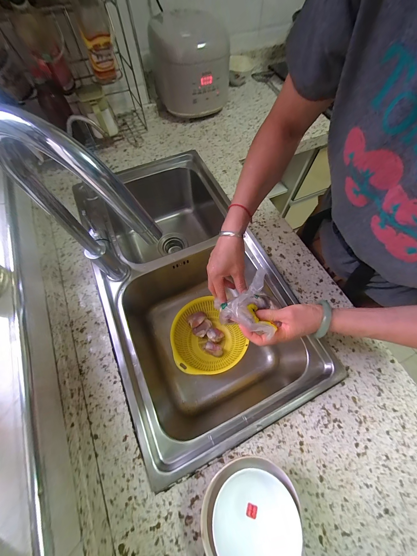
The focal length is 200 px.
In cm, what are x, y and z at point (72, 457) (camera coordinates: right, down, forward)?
(-20.8, 27.5, 31.1)

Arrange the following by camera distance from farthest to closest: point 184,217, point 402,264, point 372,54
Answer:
point 184,217 > point 402,264 > point 372,54

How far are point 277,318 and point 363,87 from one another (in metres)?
0.302

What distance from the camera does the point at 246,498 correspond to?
1.031 ft

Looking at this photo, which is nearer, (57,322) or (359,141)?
(359,141)

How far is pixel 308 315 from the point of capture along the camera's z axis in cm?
33.1

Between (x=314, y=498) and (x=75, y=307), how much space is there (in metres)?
0.563

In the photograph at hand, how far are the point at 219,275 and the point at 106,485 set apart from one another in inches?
15.45

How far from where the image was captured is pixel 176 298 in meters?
0.653

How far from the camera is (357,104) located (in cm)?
21.8

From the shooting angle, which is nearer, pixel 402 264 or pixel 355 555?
pixel 402 264

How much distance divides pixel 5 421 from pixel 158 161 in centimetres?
68.6

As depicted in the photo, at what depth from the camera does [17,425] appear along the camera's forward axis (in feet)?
0.905

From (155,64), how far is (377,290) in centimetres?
86.9

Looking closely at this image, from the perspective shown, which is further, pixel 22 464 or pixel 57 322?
pixel 57 322

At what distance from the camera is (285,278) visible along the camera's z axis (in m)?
0.485

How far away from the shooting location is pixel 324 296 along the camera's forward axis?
1.533 feet

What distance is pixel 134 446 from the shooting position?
352mm

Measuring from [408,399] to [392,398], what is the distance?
0.030 metres

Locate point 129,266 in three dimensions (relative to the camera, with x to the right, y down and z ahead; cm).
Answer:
(-20.1, -2.9, 51.3)

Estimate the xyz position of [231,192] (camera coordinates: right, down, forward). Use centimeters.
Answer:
(6.7, -25.4, 60.3)

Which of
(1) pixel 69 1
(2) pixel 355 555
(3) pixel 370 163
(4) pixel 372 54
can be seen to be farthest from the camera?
(1) pixel 69 1

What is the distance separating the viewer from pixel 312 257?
1.675 ft
